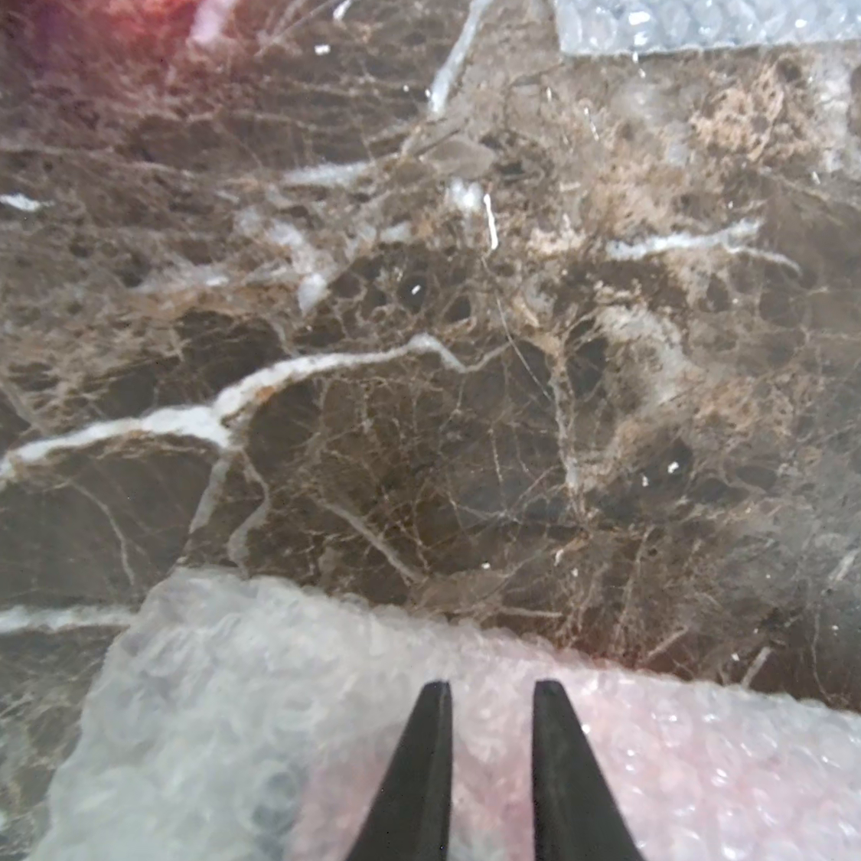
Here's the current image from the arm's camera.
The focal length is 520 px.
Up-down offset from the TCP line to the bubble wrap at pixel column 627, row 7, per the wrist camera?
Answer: I'd say 0.117 meters up.
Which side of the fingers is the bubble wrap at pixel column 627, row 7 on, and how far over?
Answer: 0.036 meters to the right or so.
